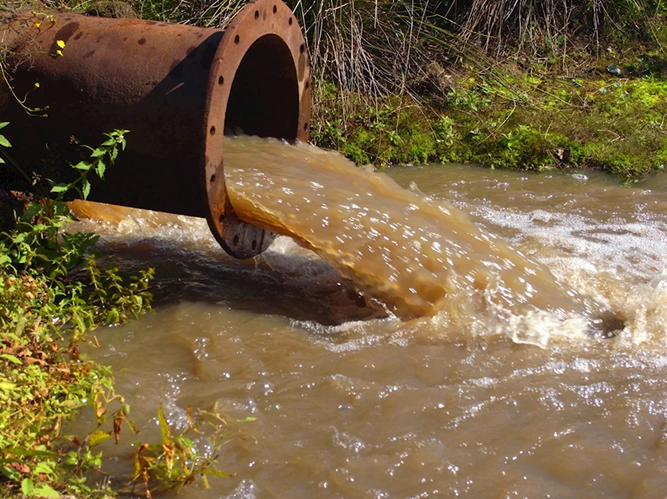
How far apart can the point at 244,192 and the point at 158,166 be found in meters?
0.49

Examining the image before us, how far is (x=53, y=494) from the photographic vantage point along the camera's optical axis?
7.66ft

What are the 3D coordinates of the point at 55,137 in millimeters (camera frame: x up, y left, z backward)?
(555, 1378, -3877)

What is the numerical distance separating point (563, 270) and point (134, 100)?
2567 millimetres

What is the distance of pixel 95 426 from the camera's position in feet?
9.66

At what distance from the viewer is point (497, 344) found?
3689 millimetres

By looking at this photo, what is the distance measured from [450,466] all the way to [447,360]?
800 mm

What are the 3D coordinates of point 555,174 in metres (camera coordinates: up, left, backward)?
(0.59, -1.76, -6.23)

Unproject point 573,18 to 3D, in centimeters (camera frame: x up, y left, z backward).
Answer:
(241, -249, -814)

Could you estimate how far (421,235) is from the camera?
4188mm

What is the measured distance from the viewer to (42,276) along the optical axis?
12.3ft

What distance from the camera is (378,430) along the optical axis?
300 centimetres

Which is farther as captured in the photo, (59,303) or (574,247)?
(574,247)

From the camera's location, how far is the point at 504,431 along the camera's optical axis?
3010 mm

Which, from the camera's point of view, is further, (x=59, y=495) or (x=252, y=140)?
(x=252, y=140)

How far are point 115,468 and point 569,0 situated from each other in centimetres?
706

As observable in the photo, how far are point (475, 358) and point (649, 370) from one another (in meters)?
0.76

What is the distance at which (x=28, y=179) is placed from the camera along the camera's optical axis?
3.98 metres

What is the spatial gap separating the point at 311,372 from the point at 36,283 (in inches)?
53.6

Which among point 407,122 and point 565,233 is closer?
point 565,233

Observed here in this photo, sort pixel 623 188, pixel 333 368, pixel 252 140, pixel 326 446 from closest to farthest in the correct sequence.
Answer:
pixel 326 446 < pixel 333 368 < pixel 252 140 < pixel 623 188

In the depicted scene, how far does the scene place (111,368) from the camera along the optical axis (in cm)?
335

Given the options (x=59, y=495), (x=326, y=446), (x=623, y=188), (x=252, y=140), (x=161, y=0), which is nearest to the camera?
(x=59, y=495)
